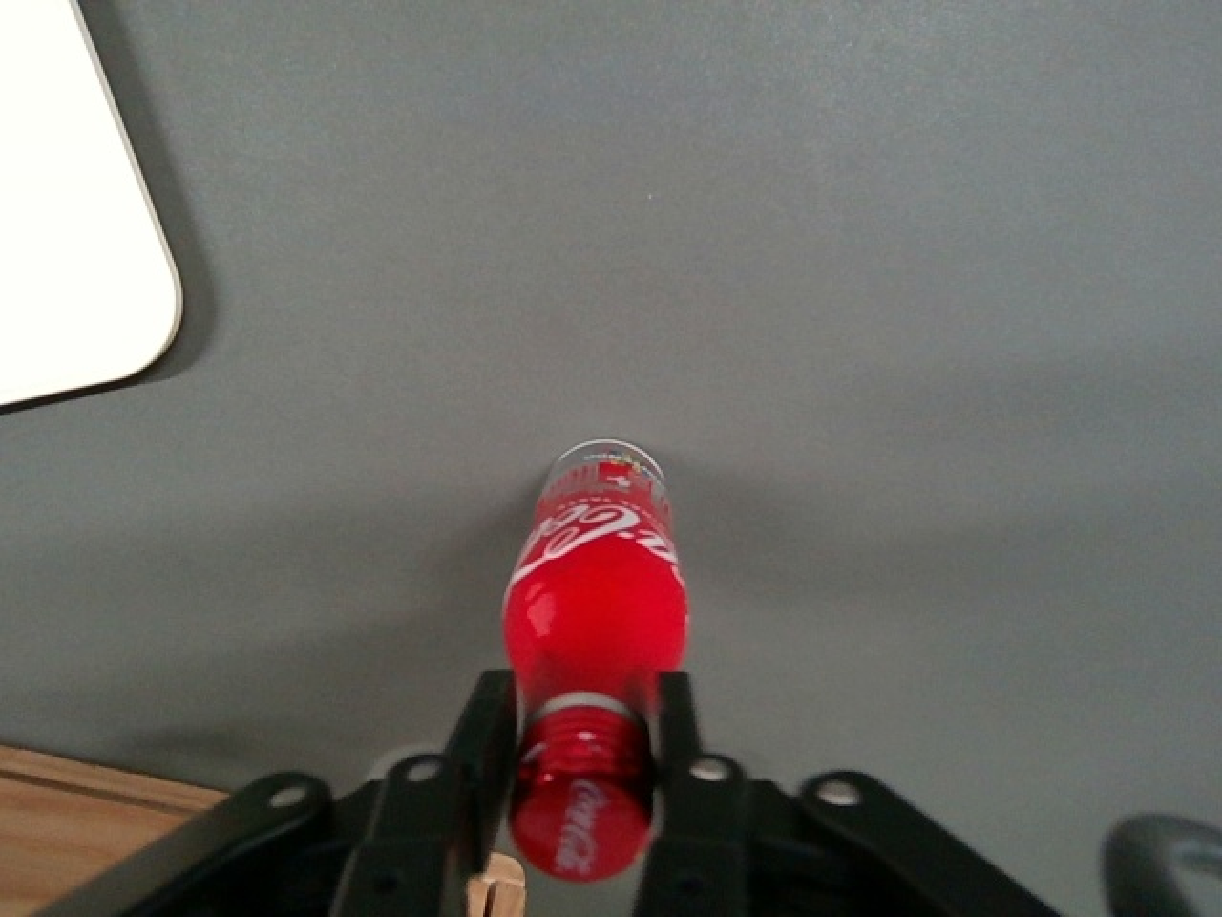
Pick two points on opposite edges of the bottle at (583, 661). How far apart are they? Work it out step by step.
Actual size ~ 4.1 cm
Edges: (508, 661), (680, 661)
Apparent size = 680 - 508 = 172 px
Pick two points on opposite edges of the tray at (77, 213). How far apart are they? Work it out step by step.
Actual size ~ 12.5 cm
Edges: (92, 41), (92, 392)
Apparent size = 392 - 41 = 351 px
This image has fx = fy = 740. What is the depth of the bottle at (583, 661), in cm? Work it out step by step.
Depth = focal length * actual size / apparent size = 740 * 4.1 / 172 = 17.6 cm
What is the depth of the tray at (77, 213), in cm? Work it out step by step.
Depth = focal length * actual size / apparent size = 740 * 12.5 / 351 = 26.4 cm
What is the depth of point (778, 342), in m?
0.294
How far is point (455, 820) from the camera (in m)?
0.106
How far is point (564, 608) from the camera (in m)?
0.171
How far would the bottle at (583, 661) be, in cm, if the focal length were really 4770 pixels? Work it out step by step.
Depth = focal length * actual size / apparent size = 4770 * 4.1 / 172 = 113.7 cm
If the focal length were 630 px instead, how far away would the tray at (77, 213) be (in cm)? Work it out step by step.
Depth = focal length * actual size / apparent size = 630 * 12.5 / 351 = 22.4 cm
